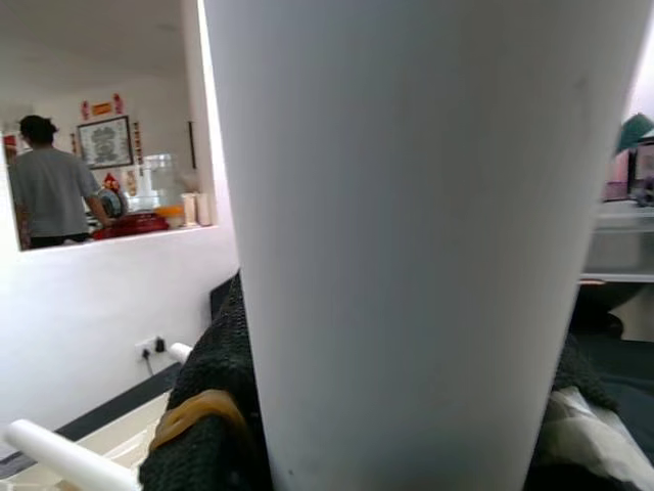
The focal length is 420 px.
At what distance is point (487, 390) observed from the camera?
58 millimetres

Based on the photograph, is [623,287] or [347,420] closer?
[347,420]

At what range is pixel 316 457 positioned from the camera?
0.064 meters

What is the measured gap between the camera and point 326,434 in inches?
2.44

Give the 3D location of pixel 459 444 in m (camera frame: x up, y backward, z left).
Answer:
(-0.030, -0.061, -0.020)

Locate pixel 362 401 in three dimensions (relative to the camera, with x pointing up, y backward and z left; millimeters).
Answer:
(-23, -59, -5)

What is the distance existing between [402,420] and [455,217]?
3.0 cm

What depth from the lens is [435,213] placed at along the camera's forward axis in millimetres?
49

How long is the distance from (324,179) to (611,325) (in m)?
1.056

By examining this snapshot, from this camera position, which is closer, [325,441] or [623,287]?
[325,441]

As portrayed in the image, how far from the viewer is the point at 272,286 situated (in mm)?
60

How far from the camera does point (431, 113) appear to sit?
0.154 ft

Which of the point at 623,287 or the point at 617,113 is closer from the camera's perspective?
the point at 617,113

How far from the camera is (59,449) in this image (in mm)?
390

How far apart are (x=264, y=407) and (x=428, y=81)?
0.181 ft

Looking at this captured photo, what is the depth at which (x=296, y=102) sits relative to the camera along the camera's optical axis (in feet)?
0.166

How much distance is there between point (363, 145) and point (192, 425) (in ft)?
0.164
